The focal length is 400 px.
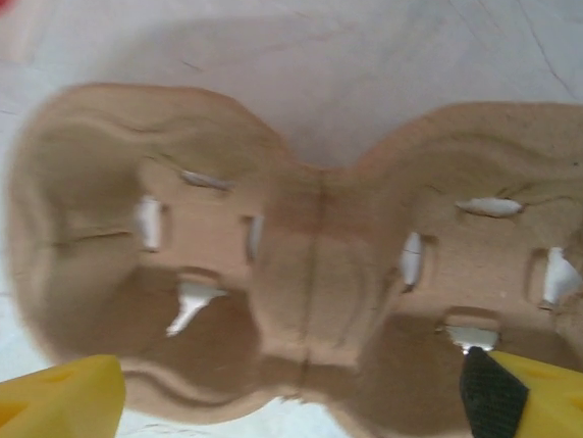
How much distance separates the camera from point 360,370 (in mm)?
125

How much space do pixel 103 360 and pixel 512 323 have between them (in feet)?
0.44

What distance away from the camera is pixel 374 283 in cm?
11.1

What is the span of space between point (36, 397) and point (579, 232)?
0.517 feet

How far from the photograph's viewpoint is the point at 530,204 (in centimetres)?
13.6

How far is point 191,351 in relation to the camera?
141 mm

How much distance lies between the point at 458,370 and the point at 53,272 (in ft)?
0.48

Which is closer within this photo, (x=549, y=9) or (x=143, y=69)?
(x=549, y=9)

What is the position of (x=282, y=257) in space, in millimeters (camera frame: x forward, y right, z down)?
(114, -2, 11)

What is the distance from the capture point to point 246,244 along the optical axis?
0.16 meters

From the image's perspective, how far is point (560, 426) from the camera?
0.199ft

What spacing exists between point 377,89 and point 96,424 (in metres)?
0.13

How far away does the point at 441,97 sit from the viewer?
0.14 metres

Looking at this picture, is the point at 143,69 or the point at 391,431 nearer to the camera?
the point at 391,431

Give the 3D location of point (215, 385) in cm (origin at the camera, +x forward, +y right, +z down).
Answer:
(13.0, -2.5, 5.4)

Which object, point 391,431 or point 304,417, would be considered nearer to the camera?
point 391,431

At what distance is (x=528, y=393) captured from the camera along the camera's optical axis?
2.70 inches

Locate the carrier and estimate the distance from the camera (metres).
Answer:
[303,273], 0.113 metres
